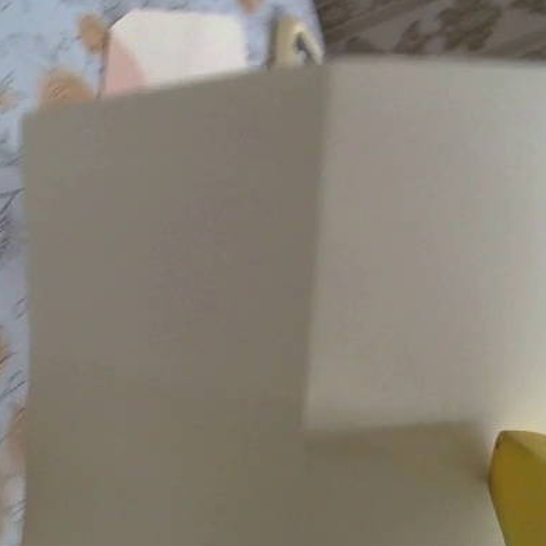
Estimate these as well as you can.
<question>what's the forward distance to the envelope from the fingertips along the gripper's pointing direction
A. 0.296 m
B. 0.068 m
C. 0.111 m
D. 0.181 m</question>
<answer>A</answer>
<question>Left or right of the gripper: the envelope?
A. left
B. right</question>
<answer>A</answer>
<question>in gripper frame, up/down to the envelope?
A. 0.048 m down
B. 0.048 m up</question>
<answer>B</answer>
